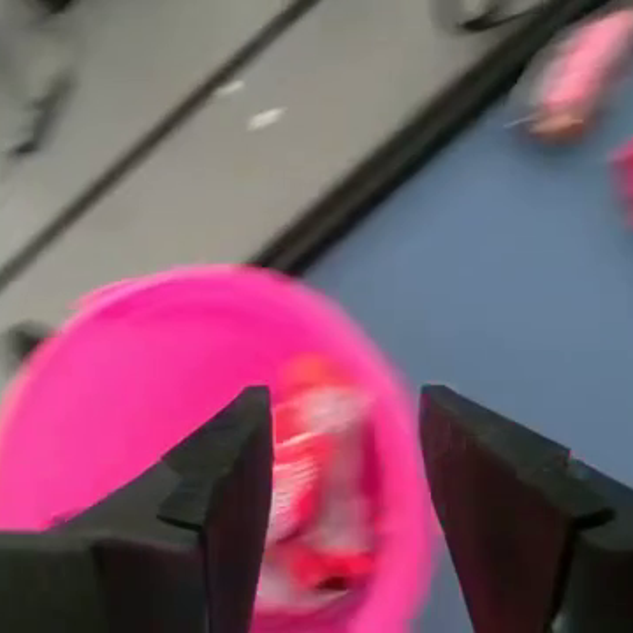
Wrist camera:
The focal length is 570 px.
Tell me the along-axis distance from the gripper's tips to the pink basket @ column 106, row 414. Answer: 0.108 metres more.
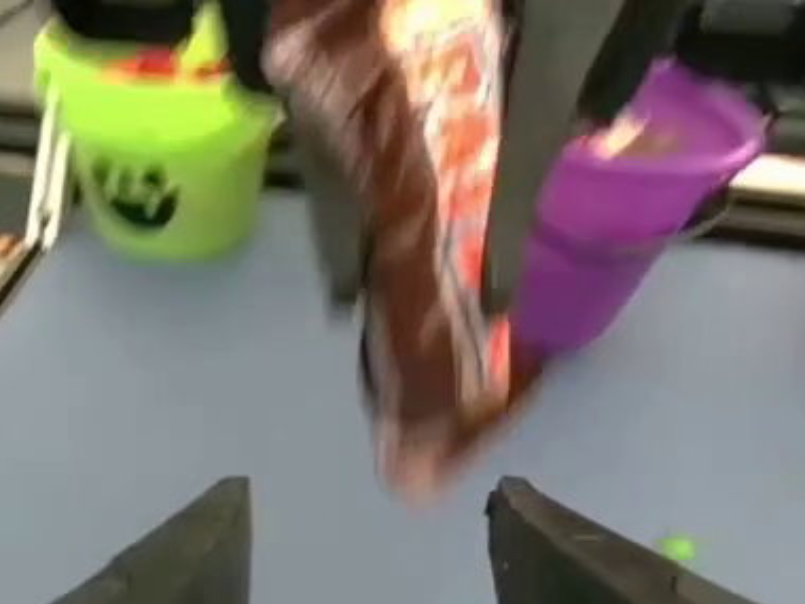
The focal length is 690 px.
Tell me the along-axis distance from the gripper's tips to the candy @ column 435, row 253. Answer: 0.014 metres more.
